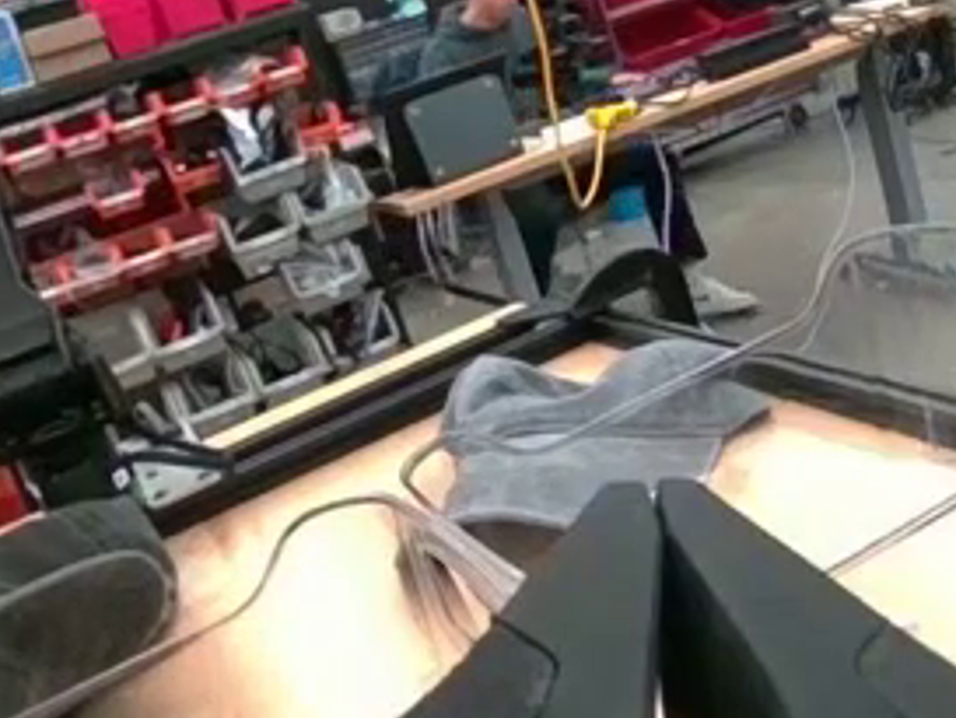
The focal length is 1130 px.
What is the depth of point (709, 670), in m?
0.078
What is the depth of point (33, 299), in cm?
70.7
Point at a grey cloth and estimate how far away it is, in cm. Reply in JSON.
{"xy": [520, 408], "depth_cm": 61.0}
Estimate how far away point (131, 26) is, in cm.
244.0
